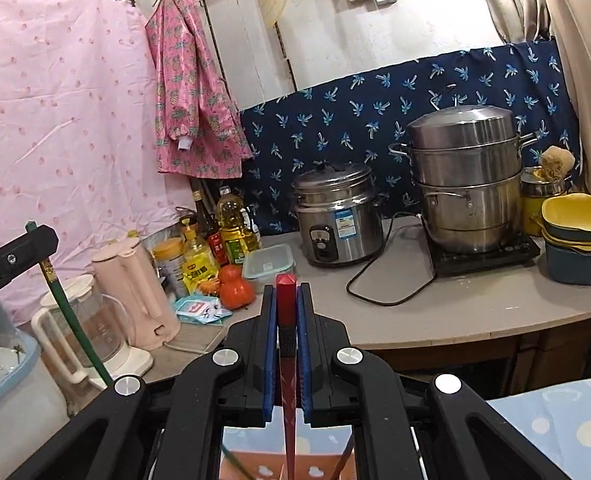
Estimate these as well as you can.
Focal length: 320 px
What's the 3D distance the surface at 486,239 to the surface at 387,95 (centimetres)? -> About 55.1 centimetres.
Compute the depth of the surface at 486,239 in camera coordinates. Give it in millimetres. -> Somewhere near 641 millimetres.
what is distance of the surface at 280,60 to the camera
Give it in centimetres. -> Close to 106.7 centimetres.
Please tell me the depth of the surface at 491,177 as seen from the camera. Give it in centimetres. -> I'd say 57.8 centimetres.
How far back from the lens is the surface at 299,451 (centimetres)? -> Estimated at 41.1 centimetres.
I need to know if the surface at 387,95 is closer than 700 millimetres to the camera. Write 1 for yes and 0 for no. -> 0
